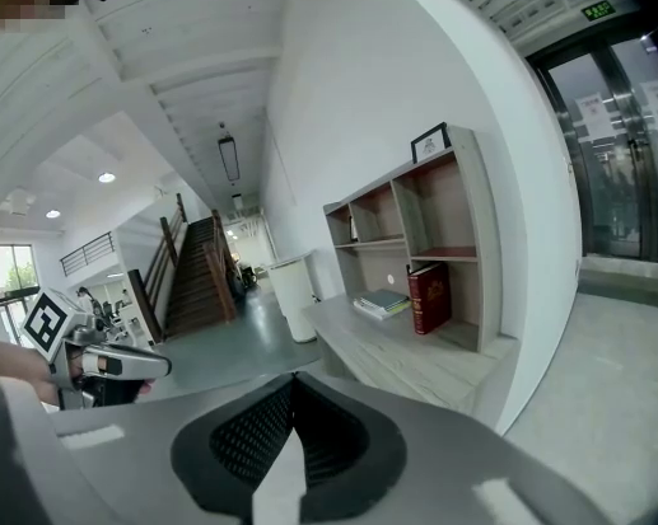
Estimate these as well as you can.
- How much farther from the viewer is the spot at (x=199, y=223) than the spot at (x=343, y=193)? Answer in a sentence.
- The spot at (x=199, y=223) is farther by 4.02 metres.
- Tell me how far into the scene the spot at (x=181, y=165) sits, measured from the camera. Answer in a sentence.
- That's 2.14 metres.
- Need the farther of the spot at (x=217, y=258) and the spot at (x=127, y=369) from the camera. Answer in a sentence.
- The spot at (x=217, y=258) sits farther back.
